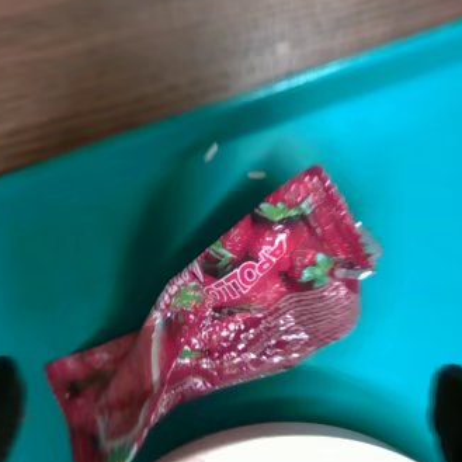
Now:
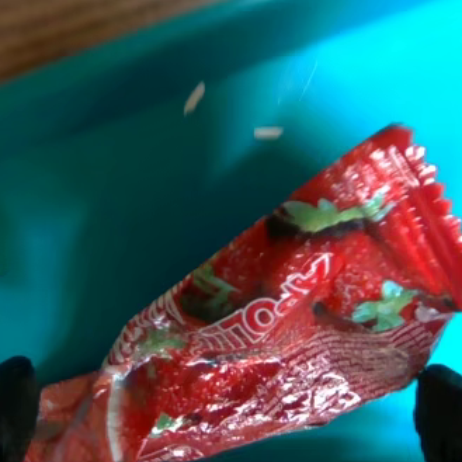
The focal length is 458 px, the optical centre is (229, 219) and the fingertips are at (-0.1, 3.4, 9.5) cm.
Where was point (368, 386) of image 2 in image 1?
[319, 336]
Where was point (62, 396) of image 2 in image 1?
[115, 348]
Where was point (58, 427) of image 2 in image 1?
[108, 374]
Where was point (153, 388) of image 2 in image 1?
[181, 330]
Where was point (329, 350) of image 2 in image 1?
[293, 309]
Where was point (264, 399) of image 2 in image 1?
[252, 342]
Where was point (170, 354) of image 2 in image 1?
[192, 308]
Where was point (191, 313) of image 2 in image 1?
[207, 272]
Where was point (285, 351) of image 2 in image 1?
[265, 307]
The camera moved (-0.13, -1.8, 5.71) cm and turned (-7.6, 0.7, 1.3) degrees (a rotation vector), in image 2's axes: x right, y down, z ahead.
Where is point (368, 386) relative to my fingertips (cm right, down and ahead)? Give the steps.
Same point in image 1: (319, 336)
Lens distortion: small
With the camera's turn undone = (319, 336) rotated by (7.6, -0.7, -1.3) degrees = (313, 271)
Parallax in y = 271 - 386 = -115 px
Pixels from centre = 271 - 219 = 52 px
Depth = (focal length · move down - pixels from centre · move ahead) / parallax = (458 · (-1.8) - 52 · 5.71) / (-115) = (-824.4 - 296.92) / (-115) = -1121.32 / (-115) = 9.8 cm
Right of the camera = (x - centre x) · depth / focal length = (368 - 229) · 9.8 / 458 = 3.0 cm
Down from the camera = (y - centre y) · depth / focal length = (386 - 219) · 9.8 / 458 = 3.6 cm
Offset = (right, down, depth) - fingertips = (3.0, 3.6, 9.8) - (-0.1, 3.4, 9.5) = (3.1, 0.2, 0.3) cm
Would closing now pinch that exact spot? maybe
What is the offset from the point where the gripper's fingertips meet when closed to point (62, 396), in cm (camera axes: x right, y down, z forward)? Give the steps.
Same point in image 1: (115, 348)
Lens distortion: small
With the camera's turn undone = (115, 348) rotated by (7.6, -0.7, -1.3) degrees = (115, 287)
Parallax in y = 287 - 396 = -109 px
Pixels from centre = 287 - 219 = 68 px
Depth = (focal length · move down - pixels from centre · move ahead) / parallax = (458 · (-1.8) - 68 · 5.71) / (-109) = (-824.4 - 388.28) / (-109) = -1212.68 / (-109) = 11.1 cm
Right of the camera = (x - centre x) · depth / focal length = (62 - 229) · 11.1 / 458 = -4.0 cm
Down from the camera = (y - centre y) · depth / focal length = (396 - 219) · 11.1 / 458 = 4.3 cm
Offset = (right, down, depth) - fingertips = (-4.0, 4.3, 11.1) - (-0.1, 3.4, 9.5) = (-3.9, 0.9, 1.6) cm
Would closing now pinch that exact spot? maybe
